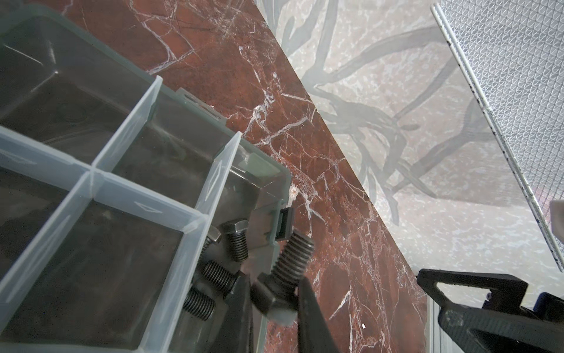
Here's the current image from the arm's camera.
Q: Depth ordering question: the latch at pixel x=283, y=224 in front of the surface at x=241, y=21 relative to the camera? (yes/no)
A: yes
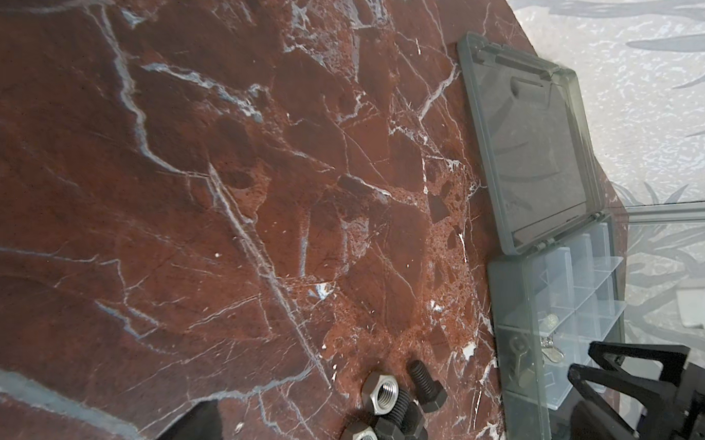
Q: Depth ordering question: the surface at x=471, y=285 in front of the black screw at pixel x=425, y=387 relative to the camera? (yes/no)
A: no
